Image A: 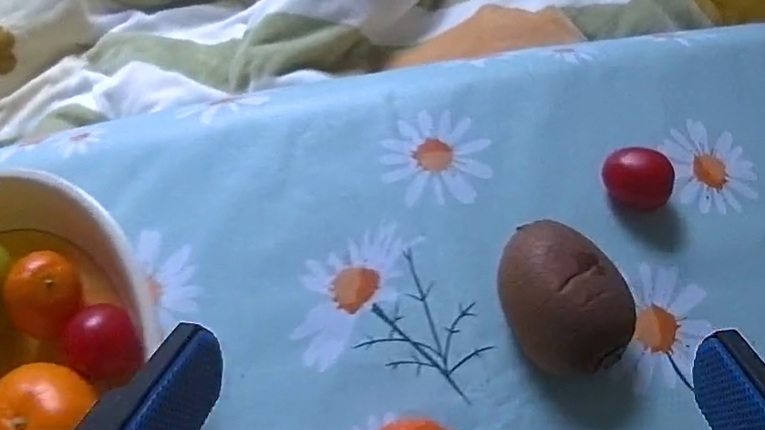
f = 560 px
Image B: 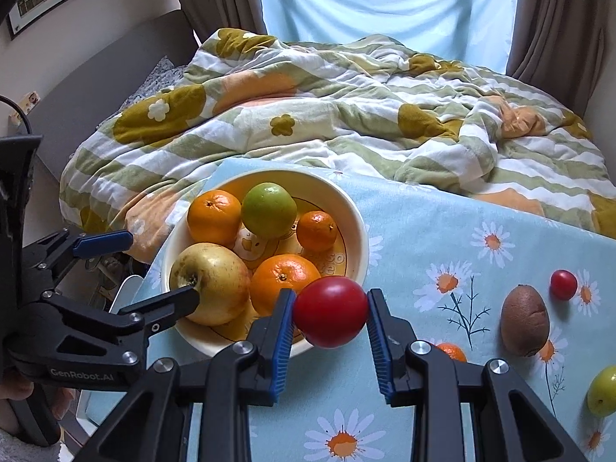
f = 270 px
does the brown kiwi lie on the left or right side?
right

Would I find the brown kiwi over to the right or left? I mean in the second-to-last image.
right

